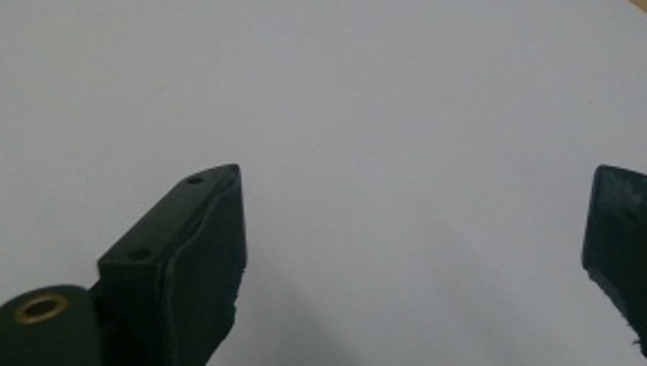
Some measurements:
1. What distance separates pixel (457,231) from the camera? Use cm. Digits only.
16.8
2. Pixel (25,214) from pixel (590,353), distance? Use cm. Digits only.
17.4
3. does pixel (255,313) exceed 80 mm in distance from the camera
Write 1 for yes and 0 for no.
1
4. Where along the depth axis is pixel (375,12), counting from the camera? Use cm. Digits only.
24.1
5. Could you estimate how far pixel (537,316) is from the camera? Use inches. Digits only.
6.1
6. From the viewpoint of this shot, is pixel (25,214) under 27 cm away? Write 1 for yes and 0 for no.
1
